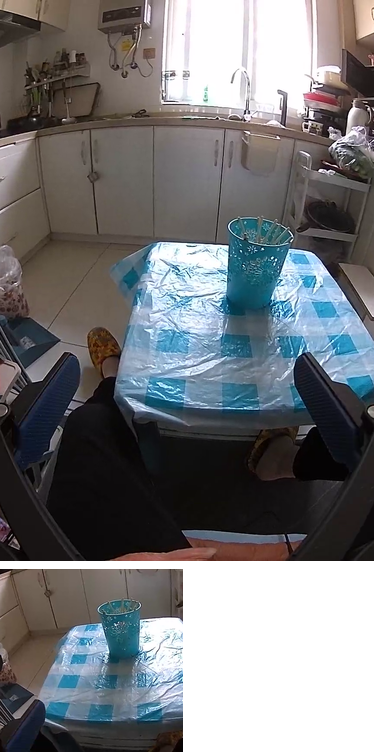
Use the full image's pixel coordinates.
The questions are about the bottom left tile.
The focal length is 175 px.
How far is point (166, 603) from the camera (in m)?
1.422
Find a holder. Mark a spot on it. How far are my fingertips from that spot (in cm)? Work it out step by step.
Where the fingertips would meet: pixel (118, 701), depth: about 12.9 cm
Holder: pixel (120, 632), depth: about 50.1 cm
Forward = object depth - fingertip depth = 50.1 - 12.9 = 37.2 cm
Right of the fingertips: about 1.2 cm
Down from the fingertips: about -9.4 cm
Distance = sqrt(forward^2 + right^2 + down^2) = sqrt(37.2^2 + 1.2^2 + (-9.4)^2) = 38.4 cm
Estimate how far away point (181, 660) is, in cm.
50.7
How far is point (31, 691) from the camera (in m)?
1.090
